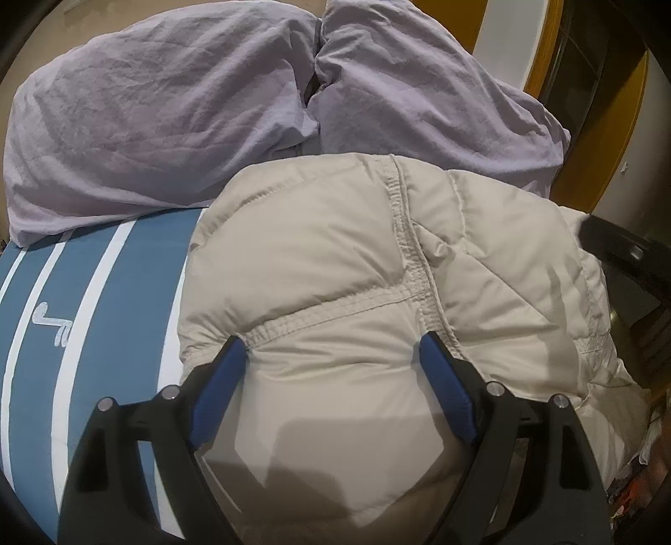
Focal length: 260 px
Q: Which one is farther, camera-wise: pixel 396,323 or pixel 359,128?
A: Pixel 359,128.
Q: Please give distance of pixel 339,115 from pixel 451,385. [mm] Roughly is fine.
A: 325 mm.
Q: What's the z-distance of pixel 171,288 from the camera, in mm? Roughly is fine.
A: 230 mm.
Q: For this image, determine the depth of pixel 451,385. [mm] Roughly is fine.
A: 81 mm.
